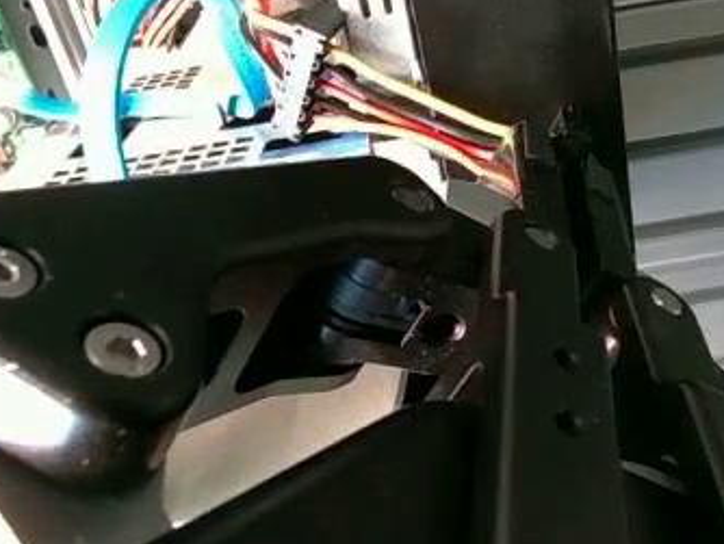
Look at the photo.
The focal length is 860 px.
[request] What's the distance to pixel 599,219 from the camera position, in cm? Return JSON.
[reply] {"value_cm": 14.1}
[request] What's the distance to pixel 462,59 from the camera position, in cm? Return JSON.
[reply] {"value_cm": 15.3}
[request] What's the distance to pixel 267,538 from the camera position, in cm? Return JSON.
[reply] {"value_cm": 6.9}
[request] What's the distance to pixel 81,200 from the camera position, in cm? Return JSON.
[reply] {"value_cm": 8.8}
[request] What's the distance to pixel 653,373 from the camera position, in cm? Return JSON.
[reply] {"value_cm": 10.9}
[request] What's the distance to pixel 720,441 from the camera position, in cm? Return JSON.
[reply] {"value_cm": 9.0}
